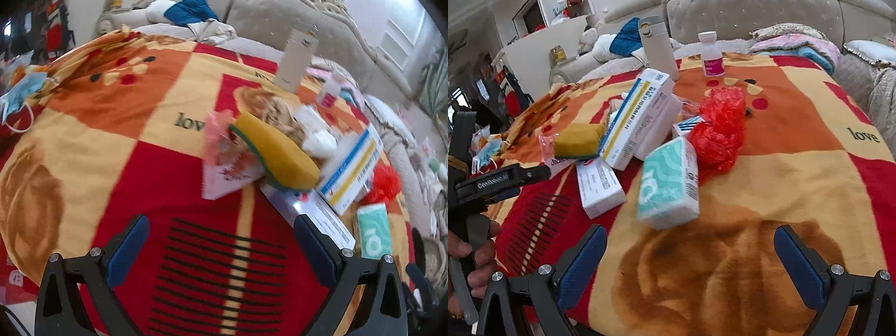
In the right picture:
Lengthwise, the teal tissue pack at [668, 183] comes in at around 8 cm.
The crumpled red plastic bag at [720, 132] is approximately 6 cm in width.
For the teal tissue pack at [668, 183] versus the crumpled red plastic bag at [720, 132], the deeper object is the crumpled red plastic bag.
